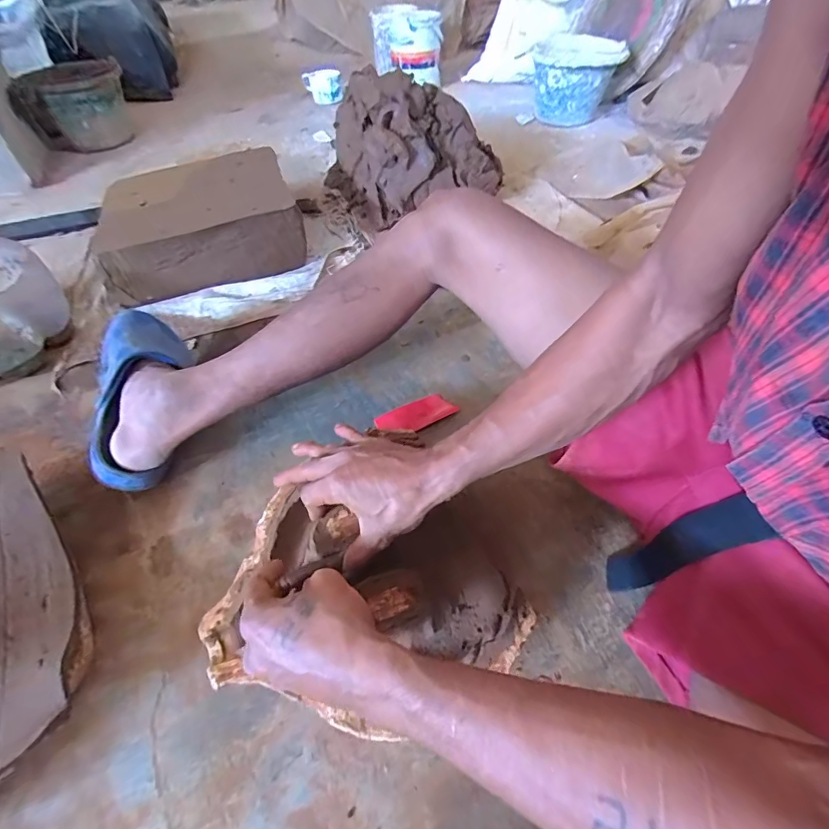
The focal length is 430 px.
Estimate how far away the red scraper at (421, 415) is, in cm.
59.6
